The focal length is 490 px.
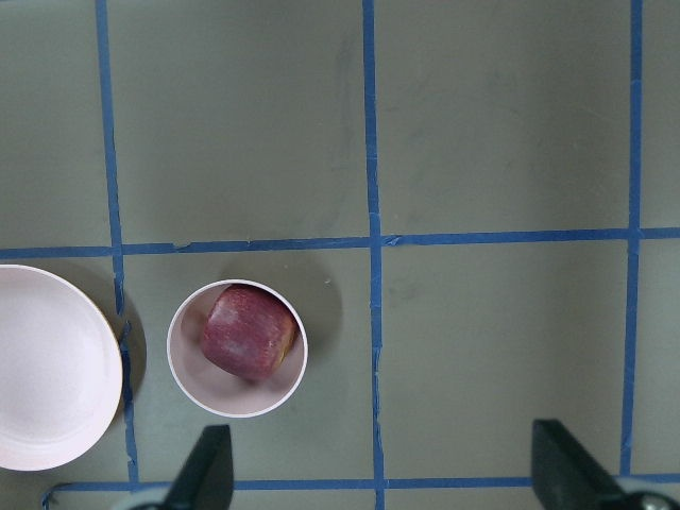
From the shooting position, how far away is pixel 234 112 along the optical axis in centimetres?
45.1

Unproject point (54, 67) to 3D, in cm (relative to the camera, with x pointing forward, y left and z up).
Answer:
(45.3, 26.4, 17.5)

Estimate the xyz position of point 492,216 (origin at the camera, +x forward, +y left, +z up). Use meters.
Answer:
(0.451, -0.138, 0.037)

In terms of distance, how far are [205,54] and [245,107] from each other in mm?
60

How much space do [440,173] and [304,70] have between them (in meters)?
0.154

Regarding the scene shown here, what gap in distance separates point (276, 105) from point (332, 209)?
0.107 metres

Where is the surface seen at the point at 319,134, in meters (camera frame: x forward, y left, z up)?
(0.450, 0.020, 0.112)

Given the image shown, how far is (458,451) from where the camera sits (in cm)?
47.5

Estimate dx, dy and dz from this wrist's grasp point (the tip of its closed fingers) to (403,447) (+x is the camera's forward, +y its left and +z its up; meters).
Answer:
(0.317, -0.047, -0.127)

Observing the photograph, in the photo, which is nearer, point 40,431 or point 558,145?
point 558,145

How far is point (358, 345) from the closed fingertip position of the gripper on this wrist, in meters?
0.310

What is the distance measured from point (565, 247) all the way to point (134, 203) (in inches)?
15.82

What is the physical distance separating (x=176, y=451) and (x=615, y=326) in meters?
0.437

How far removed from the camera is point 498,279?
0.457 meters

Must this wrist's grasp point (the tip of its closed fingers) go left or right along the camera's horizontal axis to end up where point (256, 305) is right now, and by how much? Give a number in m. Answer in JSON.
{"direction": "left", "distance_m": 0.082}

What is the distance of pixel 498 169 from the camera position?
447 mm

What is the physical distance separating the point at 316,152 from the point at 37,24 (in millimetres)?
281

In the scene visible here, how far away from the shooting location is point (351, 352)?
0.470 metres

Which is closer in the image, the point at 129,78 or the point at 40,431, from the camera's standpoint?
the point at 129,78

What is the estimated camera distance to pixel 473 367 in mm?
466

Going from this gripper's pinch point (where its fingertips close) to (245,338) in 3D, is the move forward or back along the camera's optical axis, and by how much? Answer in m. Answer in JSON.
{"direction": "forward", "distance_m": 0.238}

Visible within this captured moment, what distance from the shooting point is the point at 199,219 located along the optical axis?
1.515ft

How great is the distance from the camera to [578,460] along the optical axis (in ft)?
0.398

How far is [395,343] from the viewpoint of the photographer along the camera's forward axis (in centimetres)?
46.7
